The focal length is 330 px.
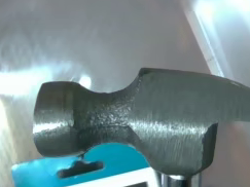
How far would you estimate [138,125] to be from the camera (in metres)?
0.071

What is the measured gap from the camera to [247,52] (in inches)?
7.90

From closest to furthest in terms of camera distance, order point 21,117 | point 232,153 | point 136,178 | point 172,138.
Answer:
point 172,138 → point 136,178 → point 232,153 → point 21,117

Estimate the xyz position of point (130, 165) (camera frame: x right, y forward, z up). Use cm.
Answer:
(0.3, 17.5, -3.8)

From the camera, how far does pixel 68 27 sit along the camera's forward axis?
21.7 centimetres

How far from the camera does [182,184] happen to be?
2.89 inches

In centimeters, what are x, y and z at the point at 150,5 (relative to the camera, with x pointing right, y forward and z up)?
(1.7, 21.0, 5.3)

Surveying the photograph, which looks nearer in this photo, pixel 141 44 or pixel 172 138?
pixel 172 138

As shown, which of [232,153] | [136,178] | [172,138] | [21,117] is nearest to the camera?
[172,138]

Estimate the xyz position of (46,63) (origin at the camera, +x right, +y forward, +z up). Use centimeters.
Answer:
(-4.7, 21.9, 1.8)

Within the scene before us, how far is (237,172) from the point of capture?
0.200 m

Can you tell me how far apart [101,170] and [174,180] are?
10.8 cm

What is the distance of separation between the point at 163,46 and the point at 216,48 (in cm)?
3.2

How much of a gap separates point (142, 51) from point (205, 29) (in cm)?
4.1

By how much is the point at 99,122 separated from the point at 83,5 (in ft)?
0.513

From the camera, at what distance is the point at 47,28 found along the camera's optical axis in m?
0.219

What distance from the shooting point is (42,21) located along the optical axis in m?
0.220

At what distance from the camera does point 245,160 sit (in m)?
0.199

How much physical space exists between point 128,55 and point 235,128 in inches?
3.15

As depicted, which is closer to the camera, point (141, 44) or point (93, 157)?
point (93, 157)

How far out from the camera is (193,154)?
0.070m

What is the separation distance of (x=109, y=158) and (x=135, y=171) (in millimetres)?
15

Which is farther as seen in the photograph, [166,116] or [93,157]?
[93,157]
